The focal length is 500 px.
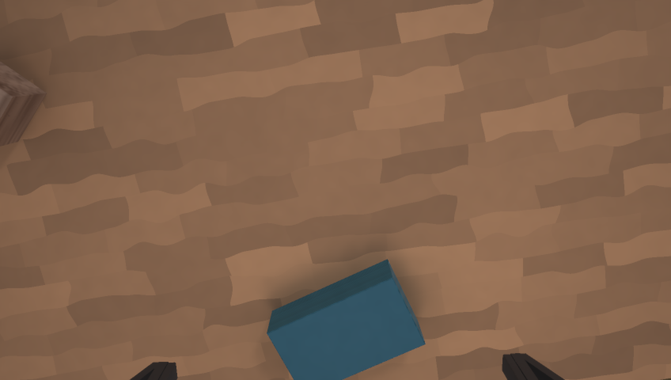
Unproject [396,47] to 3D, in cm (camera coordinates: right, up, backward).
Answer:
(2.9, 6.8, -23.9)

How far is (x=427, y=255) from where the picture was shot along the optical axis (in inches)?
10.45

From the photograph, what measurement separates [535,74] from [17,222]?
0.275 m

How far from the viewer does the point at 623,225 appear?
26.2 centimetres

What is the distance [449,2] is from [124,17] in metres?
0.153

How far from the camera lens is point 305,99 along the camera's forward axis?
244mm

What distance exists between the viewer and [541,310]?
274 millimetres

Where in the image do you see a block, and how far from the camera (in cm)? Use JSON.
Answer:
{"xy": [346, 326], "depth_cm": 24.9}

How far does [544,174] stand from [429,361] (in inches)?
4.78

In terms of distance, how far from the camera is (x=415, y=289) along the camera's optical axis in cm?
27.0

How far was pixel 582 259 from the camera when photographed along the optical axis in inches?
10.50

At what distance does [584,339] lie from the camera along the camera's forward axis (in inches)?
10.97

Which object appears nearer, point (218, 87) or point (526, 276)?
point (218, 87)

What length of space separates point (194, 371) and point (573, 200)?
22.8 centimetres

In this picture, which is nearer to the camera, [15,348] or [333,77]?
[333,77]

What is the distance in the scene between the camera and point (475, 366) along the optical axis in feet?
0.927

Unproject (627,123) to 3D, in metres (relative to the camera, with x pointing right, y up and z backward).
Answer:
(0.147, 0.033, -0.248)

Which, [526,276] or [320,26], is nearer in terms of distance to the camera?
[320,26]
